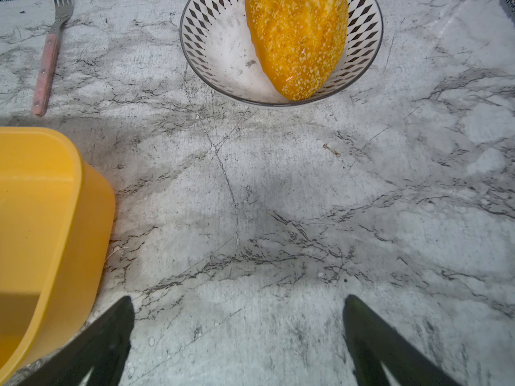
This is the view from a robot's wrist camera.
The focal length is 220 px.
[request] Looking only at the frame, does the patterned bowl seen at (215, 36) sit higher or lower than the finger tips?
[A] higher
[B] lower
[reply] A
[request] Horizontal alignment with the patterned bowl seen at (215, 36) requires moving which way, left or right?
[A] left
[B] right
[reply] A
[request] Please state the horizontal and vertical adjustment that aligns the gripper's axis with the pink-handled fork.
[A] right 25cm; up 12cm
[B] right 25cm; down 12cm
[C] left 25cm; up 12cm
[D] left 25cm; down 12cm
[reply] C
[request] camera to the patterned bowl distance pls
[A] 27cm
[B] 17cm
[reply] A
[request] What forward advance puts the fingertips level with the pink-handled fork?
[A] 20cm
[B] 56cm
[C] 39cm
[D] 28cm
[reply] D
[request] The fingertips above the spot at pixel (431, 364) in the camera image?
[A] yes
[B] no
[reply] A
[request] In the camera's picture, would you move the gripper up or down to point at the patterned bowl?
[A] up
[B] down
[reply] A
